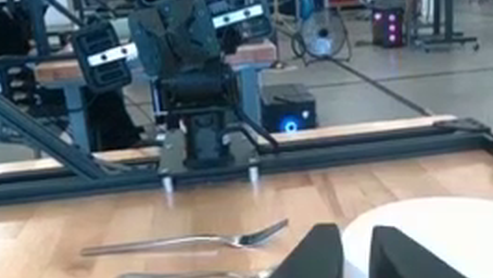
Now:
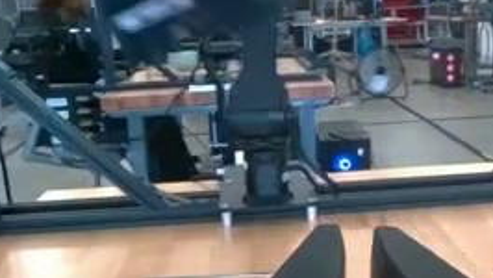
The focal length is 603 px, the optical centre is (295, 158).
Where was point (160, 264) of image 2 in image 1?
[100, 232]
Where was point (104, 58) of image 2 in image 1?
[35, 28]
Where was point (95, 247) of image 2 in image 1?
[32, 220]
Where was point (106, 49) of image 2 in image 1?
[37, 18]
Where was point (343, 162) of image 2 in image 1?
[289, 125]
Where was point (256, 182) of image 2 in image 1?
[196, 146]
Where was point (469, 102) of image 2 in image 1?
[411, 62]
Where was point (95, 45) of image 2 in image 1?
[25, 14]
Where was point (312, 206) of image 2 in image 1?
[253, 167]
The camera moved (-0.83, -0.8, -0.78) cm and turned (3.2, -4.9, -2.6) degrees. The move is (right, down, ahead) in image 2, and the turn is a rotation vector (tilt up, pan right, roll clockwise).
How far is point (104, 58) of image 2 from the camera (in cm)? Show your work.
In image 1: (35, 28)
Lens distortion: small
Corrected for the turn = (35, 28) rotated by (-3.2, 4.9, 2.6) degrees = (102, 56)
Parallax in x = 102 - 104 = -2 px, too small to triangulate
Estimated depth ≈ 232.8 cm
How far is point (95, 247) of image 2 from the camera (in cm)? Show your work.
In image 1: (32, 220)
Lens distortion: small
Corrected for the turn = (32, 220) rotated by (-3.2, 4.9, 2.6) degrees = (87, 241)
Parallax in x = 87 - 95 = -8 px, too small to triangulate
Estimated depth ≈ 70.6 cm
